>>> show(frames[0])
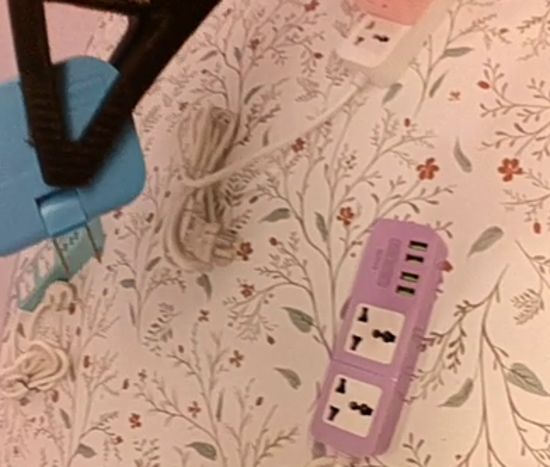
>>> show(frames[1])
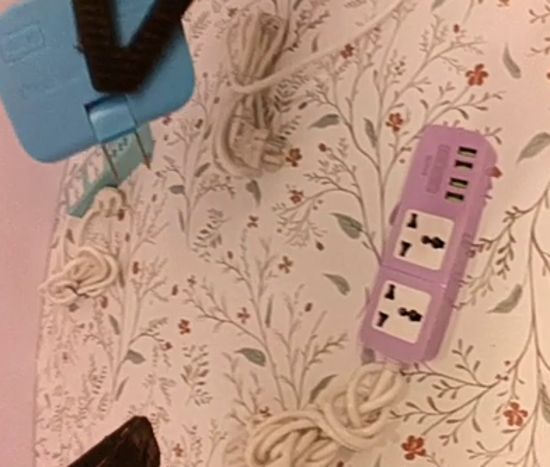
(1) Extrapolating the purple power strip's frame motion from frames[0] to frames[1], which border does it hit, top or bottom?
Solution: top
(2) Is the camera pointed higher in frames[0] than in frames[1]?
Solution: yes
